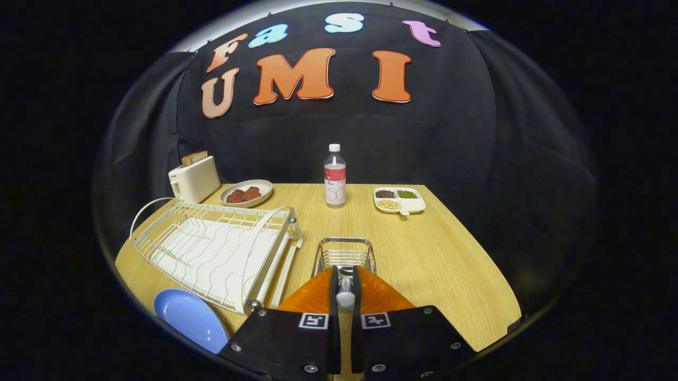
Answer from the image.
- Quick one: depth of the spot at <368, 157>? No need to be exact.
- About 65 centimeters.
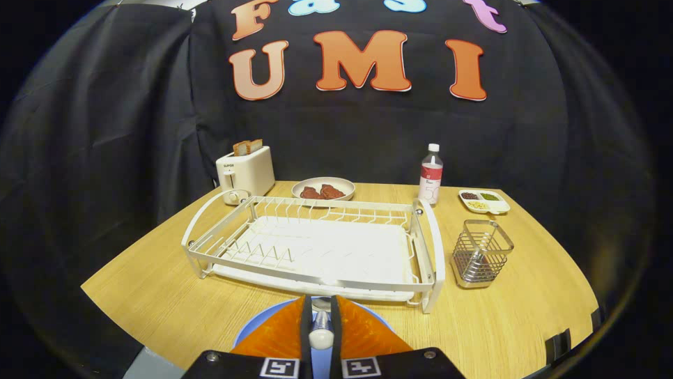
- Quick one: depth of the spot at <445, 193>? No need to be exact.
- About 70 centimeters.
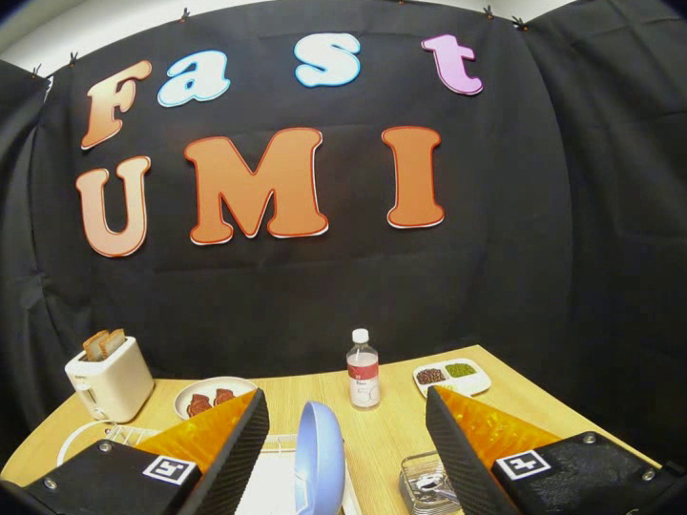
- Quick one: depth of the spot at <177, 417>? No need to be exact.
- About 49 centimeters.
